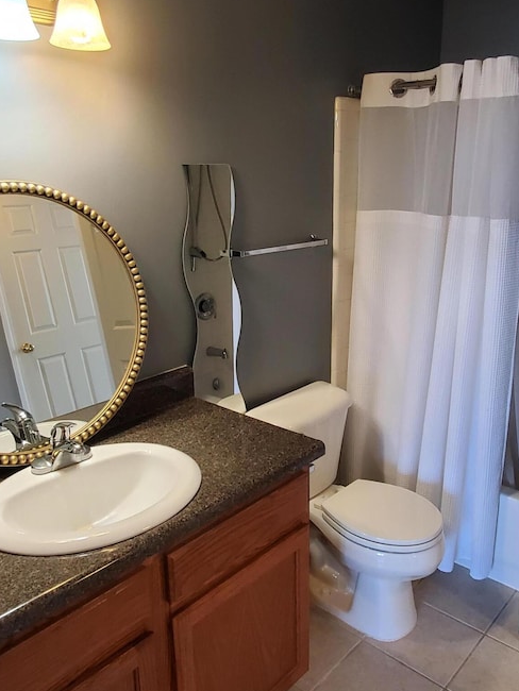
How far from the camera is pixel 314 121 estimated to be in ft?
6.54

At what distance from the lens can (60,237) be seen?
1412 millimetres

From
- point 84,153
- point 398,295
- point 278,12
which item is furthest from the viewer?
point 398,295

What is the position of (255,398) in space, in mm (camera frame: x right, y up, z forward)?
(-13, -183, 2044)

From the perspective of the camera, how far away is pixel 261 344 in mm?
2017

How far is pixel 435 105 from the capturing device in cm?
190

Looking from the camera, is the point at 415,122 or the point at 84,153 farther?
the point at 415,122

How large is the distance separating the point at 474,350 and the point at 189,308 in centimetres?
96

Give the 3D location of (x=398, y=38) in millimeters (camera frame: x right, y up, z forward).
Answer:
(544, 1203, 2244)

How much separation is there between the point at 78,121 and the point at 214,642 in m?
1.26

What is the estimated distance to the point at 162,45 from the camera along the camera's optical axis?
153 cm

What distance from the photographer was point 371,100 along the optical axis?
79.6 inches

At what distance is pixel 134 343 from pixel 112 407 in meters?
0.18

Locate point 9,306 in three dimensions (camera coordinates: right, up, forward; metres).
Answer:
(-0.58, 0.09, 1.35)

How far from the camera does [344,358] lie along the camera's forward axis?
7.72ft

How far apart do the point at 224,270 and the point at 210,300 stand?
11 centimetres

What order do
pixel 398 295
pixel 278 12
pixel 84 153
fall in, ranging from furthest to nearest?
1. pixel 398 295
2. pixel 278 12
3. pixel 84 153

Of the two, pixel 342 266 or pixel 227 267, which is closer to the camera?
pixel 227 267

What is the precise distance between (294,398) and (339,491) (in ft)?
1.20

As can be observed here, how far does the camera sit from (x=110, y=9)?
4.64 ft

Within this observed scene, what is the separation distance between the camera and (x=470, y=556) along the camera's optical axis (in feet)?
6.98

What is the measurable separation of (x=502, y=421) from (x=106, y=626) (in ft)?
4.68
